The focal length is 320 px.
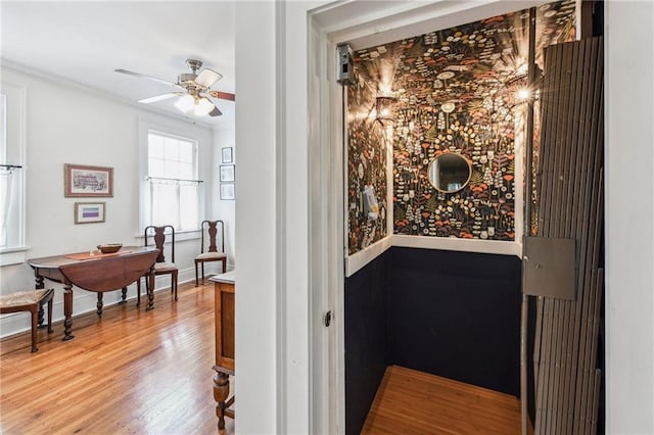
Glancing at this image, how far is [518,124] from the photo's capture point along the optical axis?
2.03 metres

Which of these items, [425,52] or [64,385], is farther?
[64,385]

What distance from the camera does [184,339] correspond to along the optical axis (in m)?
2.97

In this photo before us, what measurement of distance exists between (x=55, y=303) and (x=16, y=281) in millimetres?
420

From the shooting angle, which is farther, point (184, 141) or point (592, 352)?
point (184, 141)

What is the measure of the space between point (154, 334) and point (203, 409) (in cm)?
143

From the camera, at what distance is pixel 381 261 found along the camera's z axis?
2.19 m

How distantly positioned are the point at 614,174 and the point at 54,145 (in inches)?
175

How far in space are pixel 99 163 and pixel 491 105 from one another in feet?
13.6

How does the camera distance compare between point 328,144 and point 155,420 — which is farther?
point 155,420

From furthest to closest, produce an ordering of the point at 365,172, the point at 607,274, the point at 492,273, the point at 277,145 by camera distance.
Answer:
the point at 492,273
the point at 365,172
the point at 277,145
the point at 607,274

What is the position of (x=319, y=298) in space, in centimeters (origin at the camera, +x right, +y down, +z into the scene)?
(-3, 27, 103)

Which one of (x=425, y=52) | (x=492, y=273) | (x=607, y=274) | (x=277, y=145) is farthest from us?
(x=492, y=273)

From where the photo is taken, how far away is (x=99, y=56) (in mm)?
2732

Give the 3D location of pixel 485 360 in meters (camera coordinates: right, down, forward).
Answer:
(1.09, 0.99, 2.17)

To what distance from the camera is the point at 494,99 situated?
83.6 inches

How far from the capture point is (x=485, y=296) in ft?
7.12

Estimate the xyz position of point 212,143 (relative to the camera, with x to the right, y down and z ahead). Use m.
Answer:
(-1.96, -1.26, 5.38)

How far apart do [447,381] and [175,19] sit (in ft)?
10.3

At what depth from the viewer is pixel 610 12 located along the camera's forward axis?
71 cm

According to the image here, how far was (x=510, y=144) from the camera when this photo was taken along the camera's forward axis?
2.09m

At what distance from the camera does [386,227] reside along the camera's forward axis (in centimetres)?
236

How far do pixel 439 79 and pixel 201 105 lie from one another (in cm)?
196
